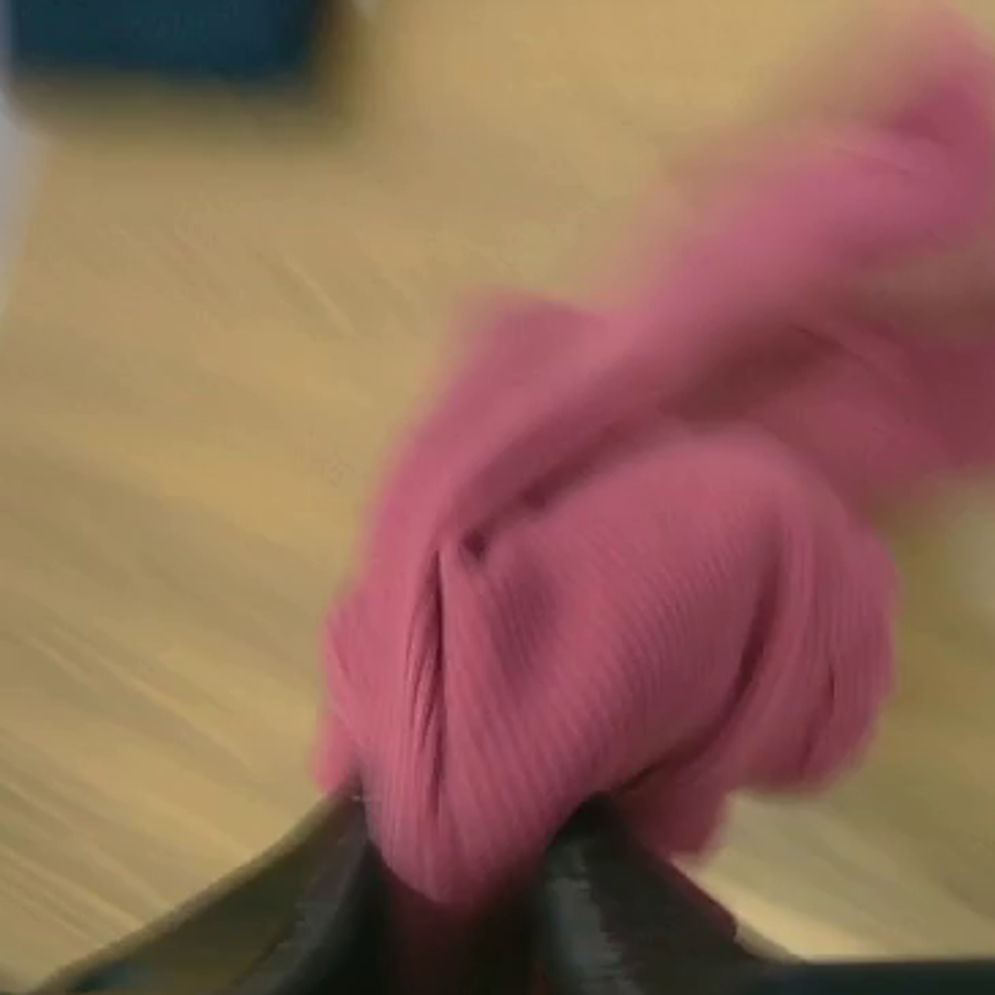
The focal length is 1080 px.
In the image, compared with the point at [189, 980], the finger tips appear higher.
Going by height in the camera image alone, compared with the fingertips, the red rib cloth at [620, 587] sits higher.
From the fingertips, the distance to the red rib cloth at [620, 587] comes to 3.8 cm.
